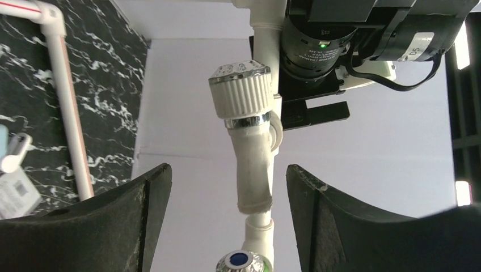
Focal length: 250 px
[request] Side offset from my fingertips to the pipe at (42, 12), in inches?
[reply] Left: 11.7 inches.
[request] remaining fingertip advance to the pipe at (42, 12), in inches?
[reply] Approximately 12.5 inches.
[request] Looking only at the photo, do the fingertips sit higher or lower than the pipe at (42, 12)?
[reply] Lower.
